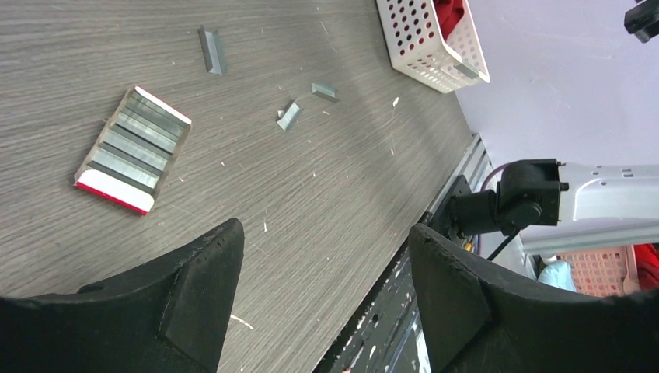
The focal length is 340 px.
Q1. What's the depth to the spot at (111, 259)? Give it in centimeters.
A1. About 18 cm.

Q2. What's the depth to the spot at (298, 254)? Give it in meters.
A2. About 0.28 m.

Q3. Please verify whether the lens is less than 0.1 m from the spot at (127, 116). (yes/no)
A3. No.

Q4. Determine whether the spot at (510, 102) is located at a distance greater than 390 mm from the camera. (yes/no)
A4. Yes.

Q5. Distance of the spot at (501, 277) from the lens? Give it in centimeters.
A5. About 8 cm.

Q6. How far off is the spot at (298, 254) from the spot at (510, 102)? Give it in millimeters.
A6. About 611 mm.

